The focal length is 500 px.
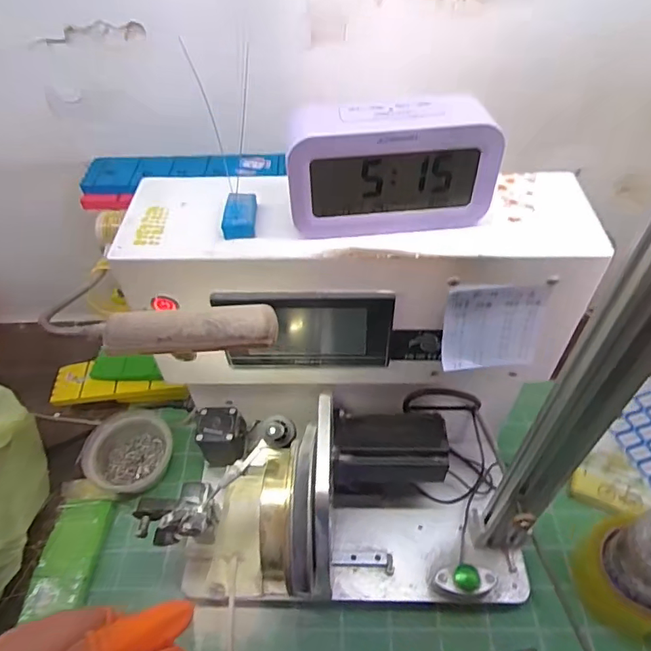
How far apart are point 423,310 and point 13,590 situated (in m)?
0.514

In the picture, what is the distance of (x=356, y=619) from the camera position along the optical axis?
0.505 metres

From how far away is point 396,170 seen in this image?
0.322 m

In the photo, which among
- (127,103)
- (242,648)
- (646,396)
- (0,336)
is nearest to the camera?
(242,648)

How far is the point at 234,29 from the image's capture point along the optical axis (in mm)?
488

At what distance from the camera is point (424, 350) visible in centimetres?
41.1

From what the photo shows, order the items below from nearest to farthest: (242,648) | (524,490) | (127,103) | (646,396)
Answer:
(524,490) → (242,648) → (127,103) → (646,396)

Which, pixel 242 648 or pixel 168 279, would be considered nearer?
pixel 168 279

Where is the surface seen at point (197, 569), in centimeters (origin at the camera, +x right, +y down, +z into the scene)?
(-13.1, 25.1, 51.3)

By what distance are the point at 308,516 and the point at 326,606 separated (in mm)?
205

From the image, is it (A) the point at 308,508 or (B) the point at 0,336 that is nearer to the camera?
(A) the point at 308,508

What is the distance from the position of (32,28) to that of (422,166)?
2.450ft

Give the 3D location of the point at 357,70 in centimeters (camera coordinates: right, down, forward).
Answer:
(3.3, -26.3, 51.6)

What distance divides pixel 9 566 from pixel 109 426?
0.556 feet

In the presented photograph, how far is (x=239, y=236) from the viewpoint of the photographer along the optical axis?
1.167 feet

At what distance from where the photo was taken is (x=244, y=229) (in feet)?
1.164

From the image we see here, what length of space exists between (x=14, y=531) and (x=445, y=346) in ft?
1.640

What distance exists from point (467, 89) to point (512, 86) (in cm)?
4.4

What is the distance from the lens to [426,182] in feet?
1.080

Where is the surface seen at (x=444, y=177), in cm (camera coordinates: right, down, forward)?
(7.8, -9.7, 32.8)

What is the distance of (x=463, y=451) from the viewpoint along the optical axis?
1.923 feet

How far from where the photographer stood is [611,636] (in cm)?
49.4

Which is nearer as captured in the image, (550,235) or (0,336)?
(550,235)
